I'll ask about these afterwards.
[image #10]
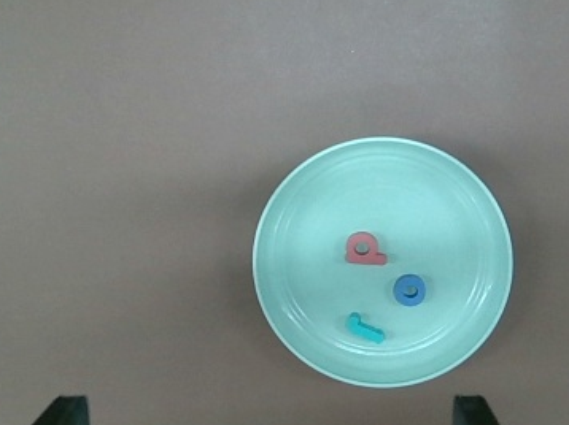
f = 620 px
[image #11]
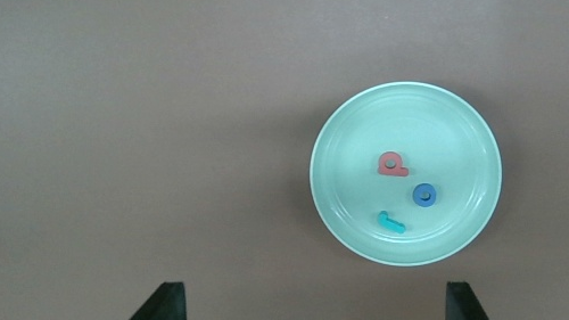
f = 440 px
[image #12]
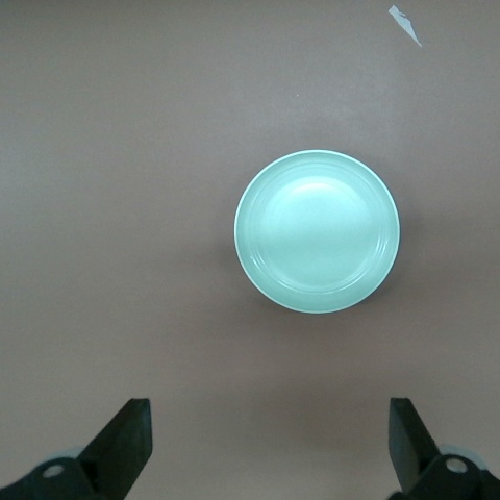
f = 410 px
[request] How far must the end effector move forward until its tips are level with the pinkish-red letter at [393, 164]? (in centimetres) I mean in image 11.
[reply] approximately 31.2 centimeters
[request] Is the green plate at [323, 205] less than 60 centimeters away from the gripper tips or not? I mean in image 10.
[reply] yes
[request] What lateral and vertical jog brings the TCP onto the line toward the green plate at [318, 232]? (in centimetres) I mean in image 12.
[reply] right 3.6 centimeters, then up 5.9 centimeters
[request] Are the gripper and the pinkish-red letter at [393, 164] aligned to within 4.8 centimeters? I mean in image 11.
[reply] no
